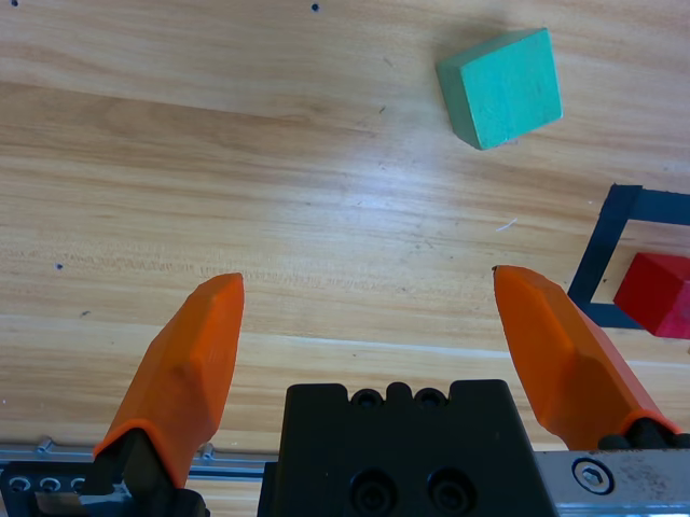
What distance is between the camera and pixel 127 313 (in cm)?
26.9

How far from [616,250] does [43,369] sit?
1.277ft

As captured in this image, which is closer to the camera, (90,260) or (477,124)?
(477,124)

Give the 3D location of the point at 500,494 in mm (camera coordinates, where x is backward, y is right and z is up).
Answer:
(-61, 23, -34)

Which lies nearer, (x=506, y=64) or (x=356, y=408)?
(x=356, y=408)

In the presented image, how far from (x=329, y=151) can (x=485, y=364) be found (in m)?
0.193

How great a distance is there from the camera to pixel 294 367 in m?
0.299

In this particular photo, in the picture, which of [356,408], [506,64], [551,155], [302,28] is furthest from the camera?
[551,155]

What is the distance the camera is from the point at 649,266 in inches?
10.57

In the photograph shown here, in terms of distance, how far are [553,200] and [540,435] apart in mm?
207

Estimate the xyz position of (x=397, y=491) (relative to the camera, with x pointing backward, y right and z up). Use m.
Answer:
(-0.062, 0.008, -0.034)

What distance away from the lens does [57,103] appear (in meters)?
0.212

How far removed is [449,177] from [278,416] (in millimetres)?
211

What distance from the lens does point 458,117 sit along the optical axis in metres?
0.213

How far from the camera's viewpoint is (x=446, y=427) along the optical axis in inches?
2.83

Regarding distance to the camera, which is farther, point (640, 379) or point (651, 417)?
point (640, 379)

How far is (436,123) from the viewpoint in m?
0.231

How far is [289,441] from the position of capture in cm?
7.0

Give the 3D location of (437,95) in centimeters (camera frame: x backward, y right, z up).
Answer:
(-22.5, 4.9, 8.9)

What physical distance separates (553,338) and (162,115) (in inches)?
8.20

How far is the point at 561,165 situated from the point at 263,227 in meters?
0.178

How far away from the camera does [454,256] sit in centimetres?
26.9

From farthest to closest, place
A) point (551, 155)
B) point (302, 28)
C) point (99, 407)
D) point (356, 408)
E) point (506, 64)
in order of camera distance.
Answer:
1. point (99, 407)
2. point (551, 155)
3. point (302, 28)
4. point (506, 64)
5. point (356, 408)
